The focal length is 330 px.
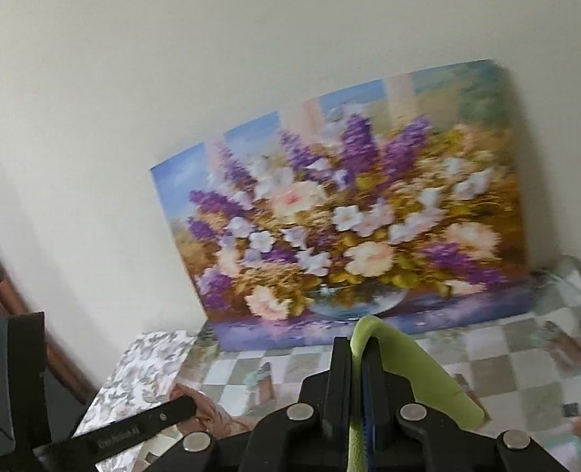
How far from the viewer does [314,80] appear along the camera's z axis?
0.469 meters

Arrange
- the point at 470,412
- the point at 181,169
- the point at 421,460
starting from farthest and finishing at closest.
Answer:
the point at 181,169 → the point at 470,412 → the point at 421,460

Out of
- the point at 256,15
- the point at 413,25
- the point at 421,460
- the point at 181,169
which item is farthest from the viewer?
the point at 181,169

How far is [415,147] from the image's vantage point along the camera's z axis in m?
0.428

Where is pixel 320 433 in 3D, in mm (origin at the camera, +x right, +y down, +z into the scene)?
(6, 48, 72)

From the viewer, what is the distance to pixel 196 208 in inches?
23.13

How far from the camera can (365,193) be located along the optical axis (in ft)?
1.555

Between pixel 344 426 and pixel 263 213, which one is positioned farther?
pixel 263 213

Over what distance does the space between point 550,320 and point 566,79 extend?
0.388 metres

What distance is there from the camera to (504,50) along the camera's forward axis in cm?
35.5

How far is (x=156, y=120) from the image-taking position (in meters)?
0.587

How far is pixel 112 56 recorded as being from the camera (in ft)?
1.806

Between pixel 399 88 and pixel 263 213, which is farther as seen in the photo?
pixel 263 213

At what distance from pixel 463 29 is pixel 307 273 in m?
0.458

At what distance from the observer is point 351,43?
42.8 cm

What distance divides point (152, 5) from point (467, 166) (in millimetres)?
626

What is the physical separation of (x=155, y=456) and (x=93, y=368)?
1072mm

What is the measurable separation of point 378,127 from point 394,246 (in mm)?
179

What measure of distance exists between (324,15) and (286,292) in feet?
1.505

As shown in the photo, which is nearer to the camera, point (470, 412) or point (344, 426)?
point (344, 426)

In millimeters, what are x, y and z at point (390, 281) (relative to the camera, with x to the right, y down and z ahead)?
(156, 71, 501)

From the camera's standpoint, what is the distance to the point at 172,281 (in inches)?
30.36

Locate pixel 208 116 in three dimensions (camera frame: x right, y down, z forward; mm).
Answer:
(-149, -210, 550)
